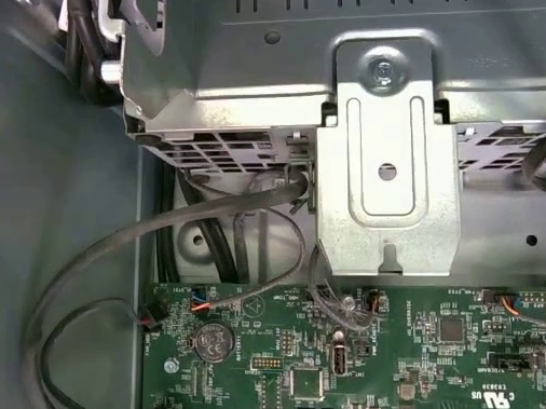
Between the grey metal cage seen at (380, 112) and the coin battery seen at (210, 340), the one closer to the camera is the grey metal cage.
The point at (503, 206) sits 235 millimeters from the camera.
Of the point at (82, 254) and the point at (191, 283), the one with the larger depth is the point at (191, 283).
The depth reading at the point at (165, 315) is 218 millimeters.
